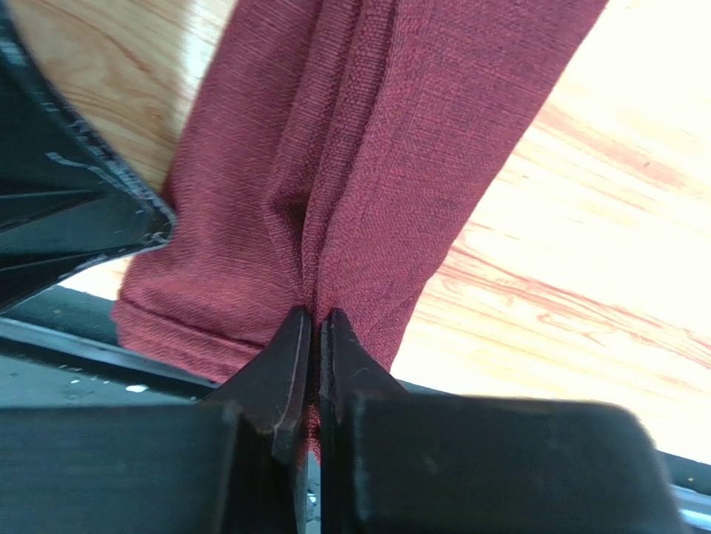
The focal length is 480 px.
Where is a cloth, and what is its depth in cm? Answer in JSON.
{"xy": [370, 97], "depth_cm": 13.2}
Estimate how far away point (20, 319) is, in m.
0.19
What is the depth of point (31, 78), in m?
0.09
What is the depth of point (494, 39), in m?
0.14
